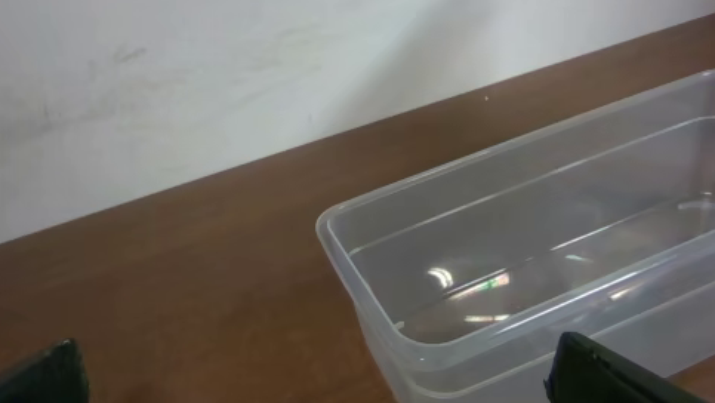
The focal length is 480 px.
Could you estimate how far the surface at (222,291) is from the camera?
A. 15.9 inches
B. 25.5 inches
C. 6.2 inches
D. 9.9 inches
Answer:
A
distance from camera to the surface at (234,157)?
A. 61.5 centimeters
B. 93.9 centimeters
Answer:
A
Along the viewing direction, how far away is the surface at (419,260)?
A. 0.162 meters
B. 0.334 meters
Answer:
B
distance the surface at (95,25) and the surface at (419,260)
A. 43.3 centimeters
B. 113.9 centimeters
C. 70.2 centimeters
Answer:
A
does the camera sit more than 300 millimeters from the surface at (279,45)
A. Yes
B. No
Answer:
A
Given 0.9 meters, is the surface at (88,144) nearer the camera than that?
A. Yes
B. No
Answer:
A
